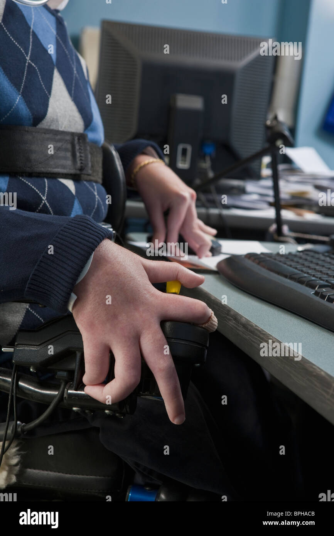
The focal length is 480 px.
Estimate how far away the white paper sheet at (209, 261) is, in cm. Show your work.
Endpoints: (135, 250), (269, 250)
Physical span ≈ 28.0 cm
Span in pixels = 269 - 135 = 134 px
Distance from the camera = focal length · physical span / span in pixels = 480 · 28.0 / 134 = 100.3 cm
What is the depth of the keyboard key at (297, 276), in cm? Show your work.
Endpoints: (290, 279), (304, 274)
Physical span ≈ 2.0 cm
Span in pixels = √((304 - 290)² + (279 - 274)²) = 15 px
Distance from the camera = focal length · physical span / span in pixels = 480 · 2.0 / 15 = 64.0 cm
